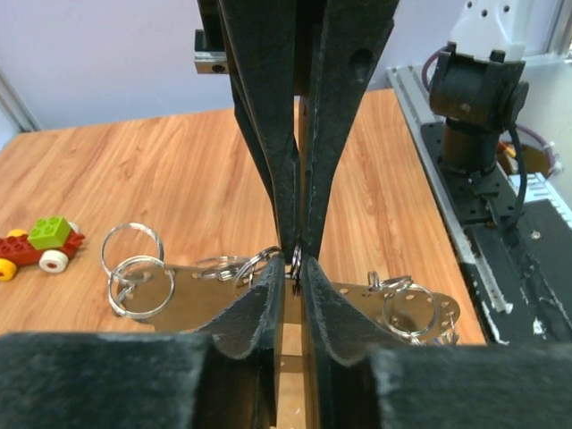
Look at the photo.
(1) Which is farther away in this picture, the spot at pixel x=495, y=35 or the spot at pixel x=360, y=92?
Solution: spot at pixel x=495, y=35
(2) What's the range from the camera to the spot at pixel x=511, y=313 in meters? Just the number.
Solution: 0.336
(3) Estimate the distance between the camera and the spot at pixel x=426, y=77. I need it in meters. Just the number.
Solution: 0.641
